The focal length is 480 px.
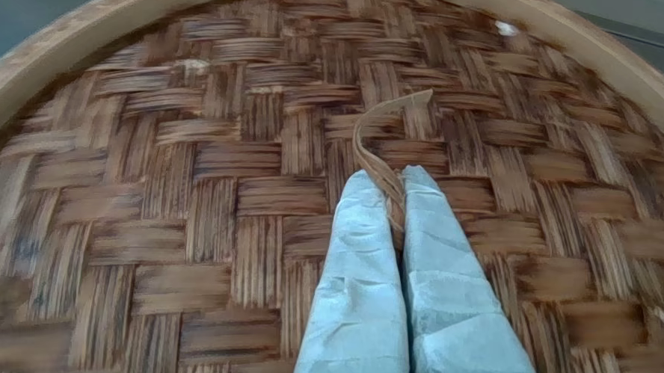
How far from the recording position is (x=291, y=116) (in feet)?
0.59

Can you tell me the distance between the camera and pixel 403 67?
0.638ft

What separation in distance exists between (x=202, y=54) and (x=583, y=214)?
15.6cm

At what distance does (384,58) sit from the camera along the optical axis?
19.7 cm

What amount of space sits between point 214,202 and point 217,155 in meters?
0.02

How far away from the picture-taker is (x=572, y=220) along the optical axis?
0.16 meters

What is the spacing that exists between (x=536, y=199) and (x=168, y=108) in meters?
0.14

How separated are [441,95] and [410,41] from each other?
0.03 metres

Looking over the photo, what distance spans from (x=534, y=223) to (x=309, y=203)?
0.07 metres

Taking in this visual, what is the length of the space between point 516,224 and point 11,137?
178 millimetres

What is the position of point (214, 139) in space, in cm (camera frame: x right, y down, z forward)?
(-4.2, -1.7, 17.4)

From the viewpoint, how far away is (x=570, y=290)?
0.479 ft

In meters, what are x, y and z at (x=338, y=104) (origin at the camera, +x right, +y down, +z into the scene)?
(0.003, -0.031, 0.183)

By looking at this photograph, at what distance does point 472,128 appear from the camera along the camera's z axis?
0.18 m

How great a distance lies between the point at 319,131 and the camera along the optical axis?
176mm

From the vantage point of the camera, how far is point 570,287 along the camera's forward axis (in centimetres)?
14.6

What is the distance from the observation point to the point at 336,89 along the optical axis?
18.7 cm

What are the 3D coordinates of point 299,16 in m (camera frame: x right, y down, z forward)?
(-0.014, -0.074, 0.211)
